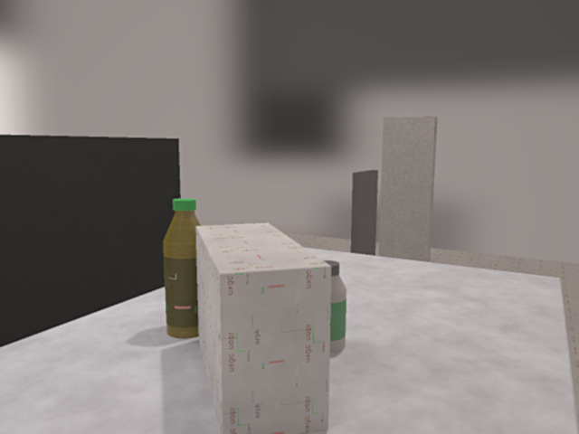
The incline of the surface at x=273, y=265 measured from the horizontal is 1 deg.
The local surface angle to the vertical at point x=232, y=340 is 0 deg.
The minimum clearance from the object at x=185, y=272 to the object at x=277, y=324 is 0.8 centimeters.
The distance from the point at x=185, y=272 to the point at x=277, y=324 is 24.6 centimeters.
